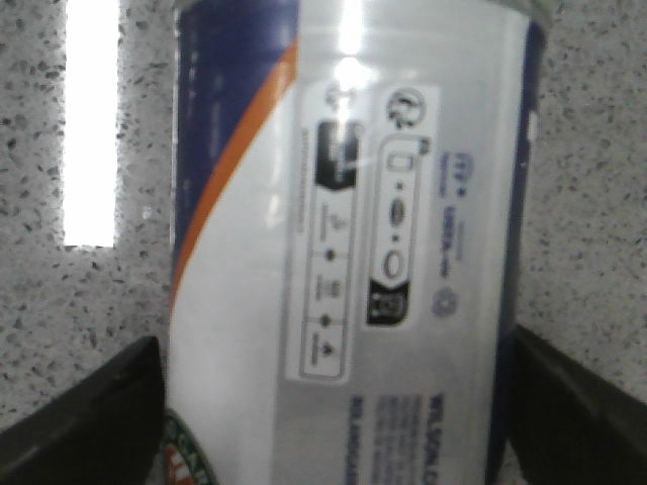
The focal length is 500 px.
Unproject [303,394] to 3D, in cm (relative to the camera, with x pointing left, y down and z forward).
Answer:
(0.3, 2.5, 7.6)

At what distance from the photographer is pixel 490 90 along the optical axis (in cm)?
7.6

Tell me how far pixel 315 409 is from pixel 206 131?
46 millimetres

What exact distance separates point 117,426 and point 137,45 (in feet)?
0.303

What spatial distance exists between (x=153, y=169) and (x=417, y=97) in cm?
8.5

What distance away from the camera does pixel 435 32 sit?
0.072 meters

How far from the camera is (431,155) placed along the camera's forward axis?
7.4 centimetres

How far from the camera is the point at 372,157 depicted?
0.073 meters

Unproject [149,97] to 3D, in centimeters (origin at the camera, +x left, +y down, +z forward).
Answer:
(4.5, -3.5, 13.1)

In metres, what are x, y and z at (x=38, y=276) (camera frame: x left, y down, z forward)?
(0.073, 0.012, 0.130)

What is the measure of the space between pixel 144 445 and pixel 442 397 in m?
0.062

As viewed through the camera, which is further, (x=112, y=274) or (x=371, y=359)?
(x=112, y=274)

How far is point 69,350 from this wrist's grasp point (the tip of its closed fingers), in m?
0.072

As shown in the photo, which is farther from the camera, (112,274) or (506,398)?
(112,274)

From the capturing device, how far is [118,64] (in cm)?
12.9

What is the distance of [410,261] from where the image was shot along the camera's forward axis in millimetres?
75

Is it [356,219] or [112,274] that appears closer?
[356,219]

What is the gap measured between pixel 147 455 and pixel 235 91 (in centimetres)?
7.6

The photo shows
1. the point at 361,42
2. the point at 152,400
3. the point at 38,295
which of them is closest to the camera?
the point at 361,42

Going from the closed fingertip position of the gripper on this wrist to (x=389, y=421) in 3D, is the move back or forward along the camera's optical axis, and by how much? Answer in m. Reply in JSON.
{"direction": "back", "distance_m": 0.039}

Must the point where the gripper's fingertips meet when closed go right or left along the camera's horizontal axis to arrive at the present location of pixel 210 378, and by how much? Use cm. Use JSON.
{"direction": "left", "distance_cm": 2.1}

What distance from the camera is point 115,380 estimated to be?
9.2 centimetres

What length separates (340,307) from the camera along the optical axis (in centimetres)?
7.5

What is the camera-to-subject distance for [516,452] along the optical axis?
0.106 meters

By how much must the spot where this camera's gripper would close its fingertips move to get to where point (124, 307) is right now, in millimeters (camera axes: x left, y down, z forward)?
(56, -11, 19)

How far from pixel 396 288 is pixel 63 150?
0.322 ft

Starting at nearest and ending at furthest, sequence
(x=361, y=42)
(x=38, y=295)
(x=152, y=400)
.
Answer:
(x=361, y=42) < (x=152, y=400) < (x=38, y=295)
